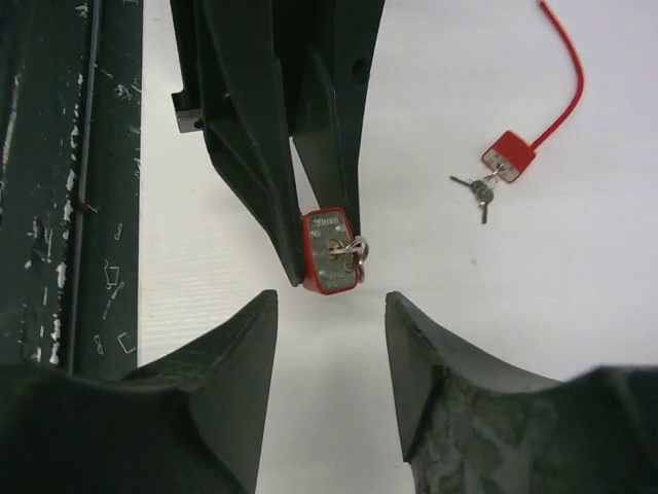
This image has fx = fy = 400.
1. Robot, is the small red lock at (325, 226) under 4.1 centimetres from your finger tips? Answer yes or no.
Yes.
